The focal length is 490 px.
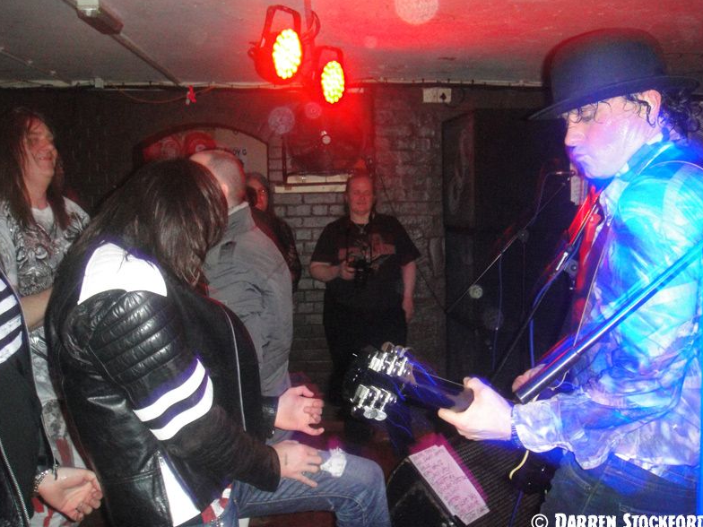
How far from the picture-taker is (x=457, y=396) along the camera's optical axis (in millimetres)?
1396

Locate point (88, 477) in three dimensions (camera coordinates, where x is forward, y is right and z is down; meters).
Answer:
(1.59, -0.86, 0.70)

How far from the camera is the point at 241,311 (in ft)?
7.76

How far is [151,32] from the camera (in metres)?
3.16

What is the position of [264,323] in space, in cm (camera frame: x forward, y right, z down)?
(242, -43, 29)

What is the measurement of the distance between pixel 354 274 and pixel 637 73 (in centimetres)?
268

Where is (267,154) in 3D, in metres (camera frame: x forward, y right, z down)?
(4.72, -0.81, -1.05)

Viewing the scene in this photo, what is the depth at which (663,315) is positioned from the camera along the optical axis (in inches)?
43.3

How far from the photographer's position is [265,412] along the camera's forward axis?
1802 mm

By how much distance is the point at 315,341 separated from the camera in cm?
478

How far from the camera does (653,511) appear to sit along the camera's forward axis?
4.16 ft

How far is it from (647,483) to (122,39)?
12.0 ft

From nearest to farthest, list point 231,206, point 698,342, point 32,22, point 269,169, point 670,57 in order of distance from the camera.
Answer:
point 698,342 → point 231,206 → point 32,22 → point 670,57 → point 269,169

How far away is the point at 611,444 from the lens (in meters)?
1.22

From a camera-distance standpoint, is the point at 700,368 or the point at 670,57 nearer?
the point at 700,368

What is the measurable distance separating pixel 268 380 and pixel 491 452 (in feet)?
3.78

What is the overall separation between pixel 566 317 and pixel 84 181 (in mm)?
4520

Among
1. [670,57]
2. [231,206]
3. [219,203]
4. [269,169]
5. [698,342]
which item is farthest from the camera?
[269,169]

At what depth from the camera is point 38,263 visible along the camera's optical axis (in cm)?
210

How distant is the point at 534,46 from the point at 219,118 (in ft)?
9.34

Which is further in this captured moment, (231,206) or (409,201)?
(409,201)

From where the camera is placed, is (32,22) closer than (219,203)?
No

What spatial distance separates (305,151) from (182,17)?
1.90 meters
